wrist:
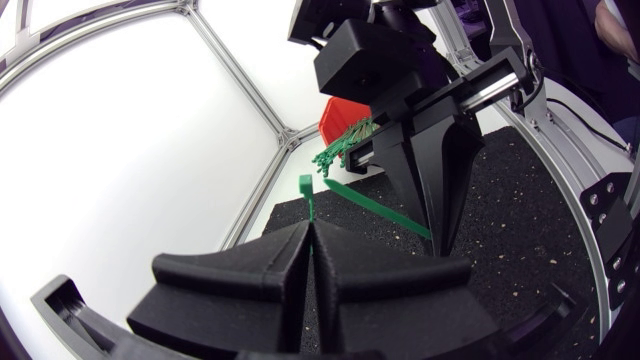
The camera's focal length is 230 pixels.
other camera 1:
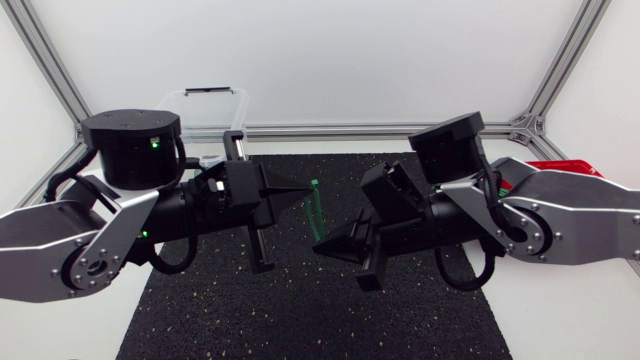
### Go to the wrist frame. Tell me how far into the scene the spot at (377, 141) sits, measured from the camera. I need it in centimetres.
Roughly 15.4 centimeters from the viewpoint.

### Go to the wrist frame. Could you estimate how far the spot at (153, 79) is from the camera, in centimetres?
51.4 centimeters, roughly.

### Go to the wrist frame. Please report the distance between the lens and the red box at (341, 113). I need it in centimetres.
67.8 centimeters, roughly.

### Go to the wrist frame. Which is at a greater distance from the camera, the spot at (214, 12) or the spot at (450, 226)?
The spot at (214, 12), I'd say.

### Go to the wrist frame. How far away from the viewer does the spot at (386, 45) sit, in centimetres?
Its depth is about 10.7 centimeters.

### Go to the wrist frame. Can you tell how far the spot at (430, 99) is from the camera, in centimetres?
11.4 centimeters from the camera.

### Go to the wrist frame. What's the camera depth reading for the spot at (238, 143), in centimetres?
73.3 centimeters, roughly.

